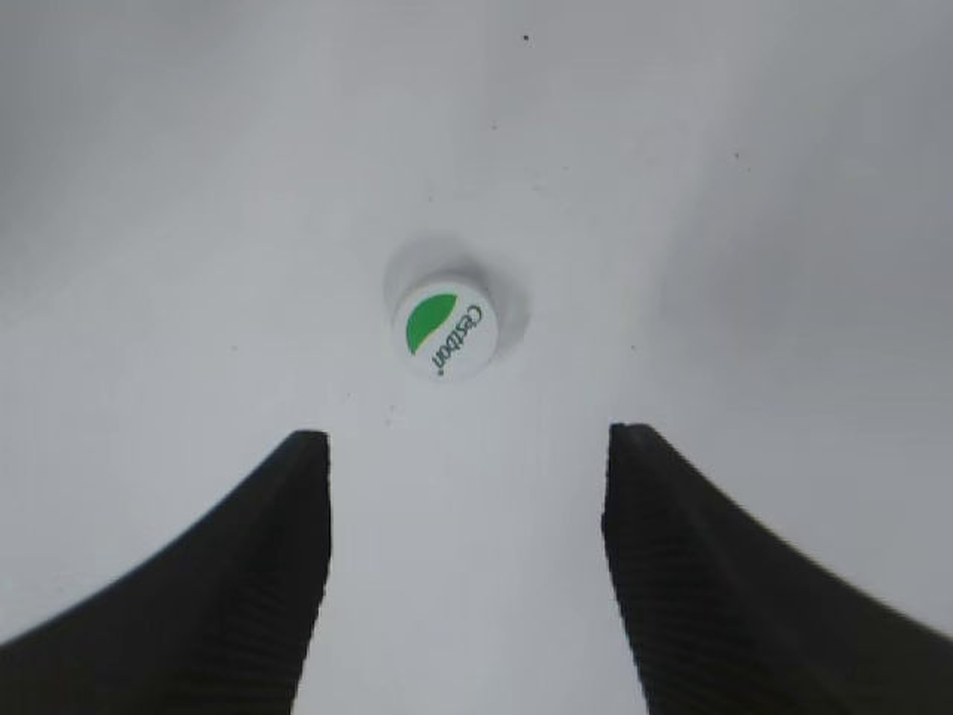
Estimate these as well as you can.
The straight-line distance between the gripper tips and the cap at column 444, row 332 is 8.4 centimeters.
